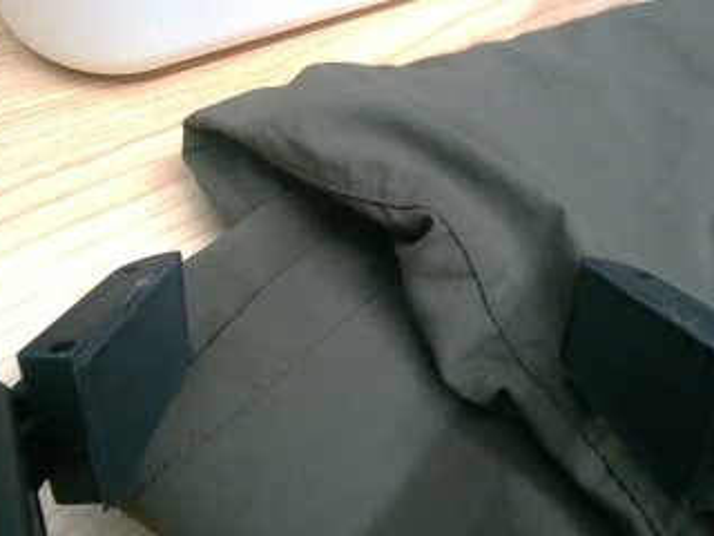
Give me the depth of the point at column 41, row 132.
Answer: Depth: 135 mm.
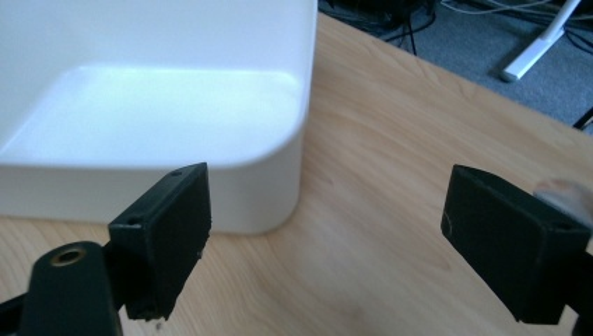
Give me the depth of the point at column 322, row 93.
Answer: Depth: 299 mm.
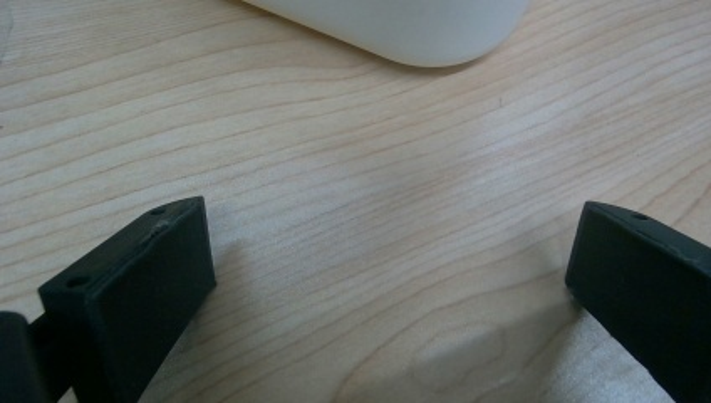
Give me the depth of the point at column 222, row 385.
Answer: Depth: 87 mm.
